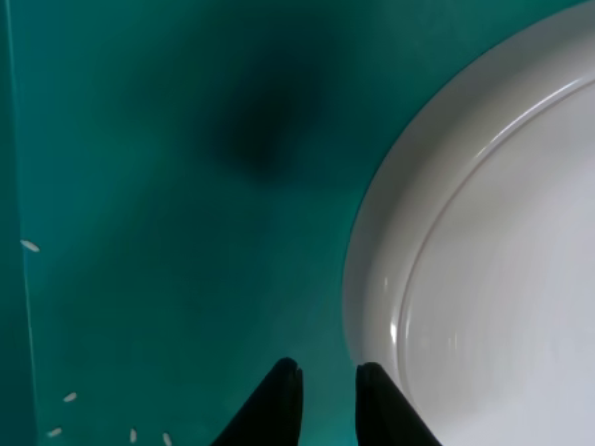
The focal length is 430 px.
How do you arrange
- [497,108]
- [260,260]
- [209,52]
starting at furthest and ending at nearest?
[260,260] > [209,52] > [497,108]

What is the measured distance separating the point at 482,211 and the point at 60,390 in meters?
0.166

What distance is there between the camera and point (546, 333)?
12.0 cm

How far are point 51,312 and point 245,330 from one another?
6.9 cm

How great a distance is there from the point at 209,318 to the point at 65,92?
0.085 m

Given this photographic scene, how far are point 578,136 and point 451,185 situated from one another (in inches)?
1.29

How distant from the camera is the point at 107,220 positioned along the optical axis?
14.5 centimetres

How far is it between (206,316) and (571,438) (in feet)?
0.419

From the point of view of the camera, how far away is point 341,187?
13.5 centimetres

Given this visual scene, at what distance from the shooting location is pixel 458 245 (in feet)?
0.373

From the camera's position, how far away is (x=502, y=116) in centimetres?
10.3

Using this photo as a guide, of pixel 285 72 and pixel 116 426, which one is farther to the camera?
pixel 116 426

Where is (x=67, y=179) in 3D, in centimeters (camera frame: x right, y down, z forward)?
(-7.2, -1.4, 14.1)

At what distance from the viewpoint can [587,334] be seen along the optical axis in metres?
0.119

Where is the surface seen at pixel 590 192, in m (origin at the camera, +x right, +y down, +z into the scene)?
(0.076, -0.008, 0.107)

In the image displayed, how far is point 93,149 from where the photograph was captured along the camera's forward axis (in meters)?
0.137

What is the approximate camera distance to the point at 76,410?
0.573 ft

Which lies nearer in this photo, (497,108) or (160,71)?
(497,108)

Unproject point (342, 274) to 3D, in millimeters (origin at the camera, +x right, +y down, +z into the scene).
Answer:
(15, 18, 145)

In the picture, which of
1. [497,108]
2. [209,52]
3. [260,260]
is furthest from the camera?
[260,260]

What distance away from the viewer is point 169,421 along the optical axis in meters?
0.173

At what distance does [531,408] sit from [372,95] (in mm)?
108
